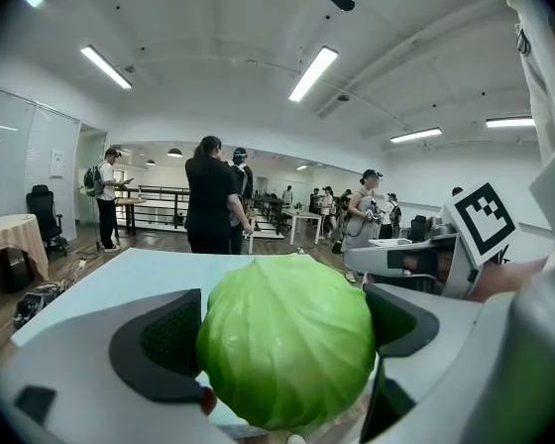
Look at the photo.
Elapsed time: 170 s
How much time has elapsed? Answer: 170 seconds have elapsed.
Say the depth of the spot at pixel (376,133). (in cm) Answer in a sentence. Answer: Along the camera's viewing axis, the spot at pixel (376,133) is 360 centimetres out.
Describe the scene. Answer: A gripper holds a green cabbage in front of a pale table in a large white room with ceiling lights. Several people stand in the background, including one in black clothing with their back to the camera. On the right, another gray and white device carries a black and white square marker.
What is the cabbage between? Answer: The gripper's two jaws
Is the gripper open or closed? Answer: The gripper is partly open, with its jaws on either side of a round object.
